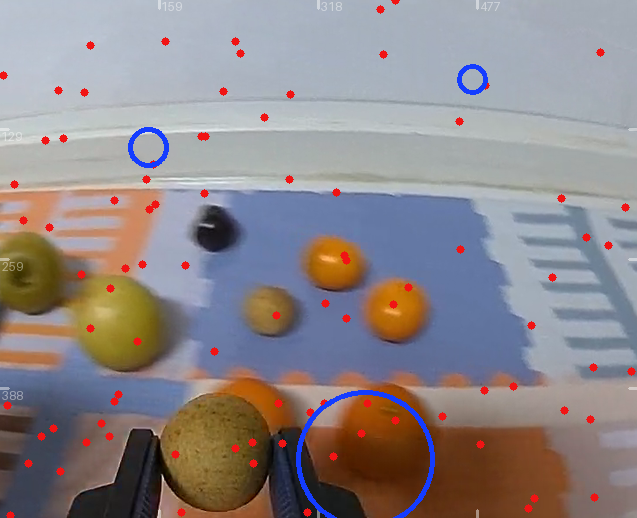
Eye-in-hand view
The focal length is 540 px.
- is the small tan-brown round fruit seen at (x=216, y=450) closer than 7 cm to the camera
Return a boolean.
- False
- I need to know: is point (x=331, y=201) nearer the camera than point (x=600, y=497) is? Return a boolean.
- False
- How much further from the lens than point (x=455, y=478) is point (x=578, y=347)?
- Around 6.9 cm.
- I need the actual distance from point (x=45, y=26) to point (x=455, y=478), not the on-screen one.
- Around 41.3 cm.
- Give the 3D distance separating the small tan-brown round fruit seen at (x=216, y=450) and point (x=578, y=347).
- Around 26.1 cm.
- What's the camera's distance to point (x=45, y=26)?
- Around 35.7 cm.
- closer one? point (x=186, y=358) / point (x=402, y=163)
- Point (x=186, y=358).
